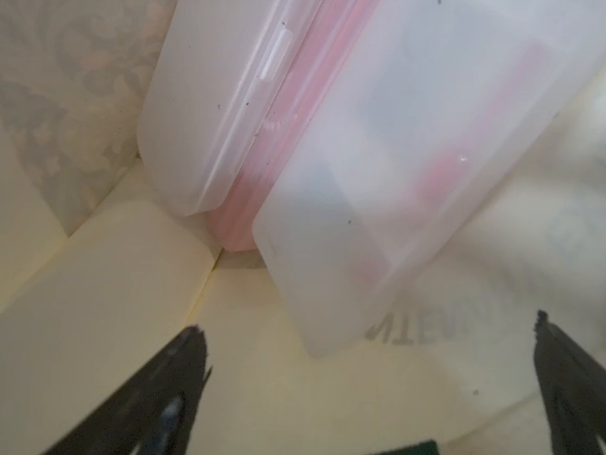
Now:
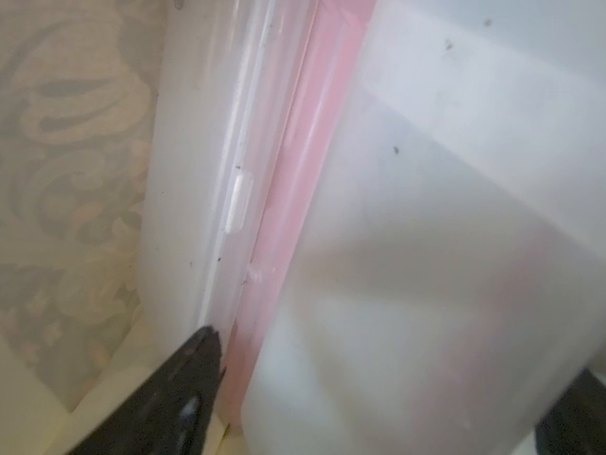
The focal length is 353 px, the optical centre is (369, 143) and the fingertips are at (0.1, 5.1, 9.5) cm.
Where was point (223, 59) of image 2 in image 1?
out of view
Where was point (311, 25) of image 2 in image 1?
out of view
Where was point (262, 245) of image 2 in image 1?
[282, 100]
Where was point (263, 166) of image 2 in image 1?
[299, 30]
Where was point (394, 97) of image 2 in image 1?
out of view
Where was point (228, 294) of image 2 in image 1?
[241, 143]
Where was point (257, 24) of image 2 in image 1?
out of view
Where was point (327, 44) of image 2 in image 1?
out of view
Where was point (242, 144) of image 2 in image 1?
[291, 3]
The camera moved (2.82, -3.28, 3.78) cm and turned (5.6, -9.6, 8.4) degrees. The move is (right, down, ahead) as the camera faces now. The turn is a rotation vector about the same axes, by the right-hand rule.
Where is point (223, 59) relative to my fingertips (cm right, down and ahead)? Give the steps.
In image 1: out of view, so can't triangulate
Depth ≈ 11.9 cm
Right of the camera ≈ -4.9 cm
Down from the camera ≈ -2.6 cm
Offset = (right, down, depth) - fingertips = (-4.9, -2.6, 11.9) - (0.1, 5.1, 9.5) = (-5.0, -7.7, 2.4) cm
Between the fingers? no
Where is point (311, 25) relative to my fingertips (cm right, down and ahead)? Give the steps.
In image 1: out of view, so can't triangulate
Depth ≈ 11.3 cm
Right of the camera ≈ -1.9 cm
Down from the camera ≈ -3.5 cm
Offset = (right, down, depth) - fingertips = (-1.9, -3.5, 11.3) - (0.1, 5.1, 9.5) = (-2.0, -8.6, 1.8) cm
Between the fingers? no
